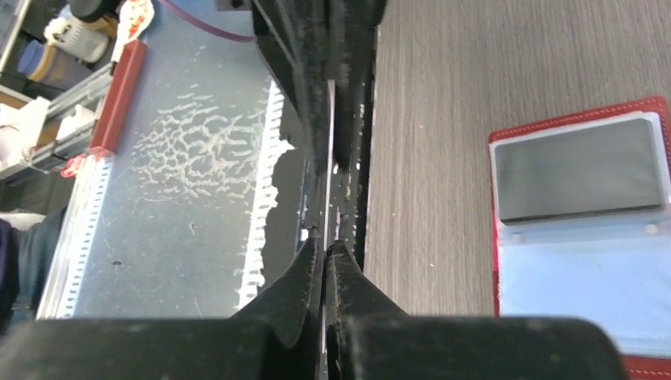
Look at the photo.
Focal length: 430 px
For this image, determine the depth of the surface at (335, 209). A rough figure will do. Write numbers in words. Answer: Fifteen inches.
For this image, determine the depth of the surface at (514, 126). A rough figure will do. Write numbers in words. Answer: Twelve inches.
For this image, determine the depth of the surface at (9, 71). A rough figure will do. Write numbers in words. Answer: One hundred twenty-six inches.
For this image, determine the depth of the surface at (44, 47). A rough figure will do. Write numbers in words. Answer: One hundred twenty-seven inches.
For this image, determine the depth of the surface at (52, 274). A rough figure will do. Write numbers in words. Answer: Twenty-six inches.
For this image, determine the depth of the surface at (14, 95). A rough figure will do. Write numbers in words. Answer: One hundred twenty-three inches.
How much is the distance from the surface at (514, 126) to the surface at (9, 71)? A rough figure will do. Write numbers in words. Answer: One hundred fifty-seven inches.
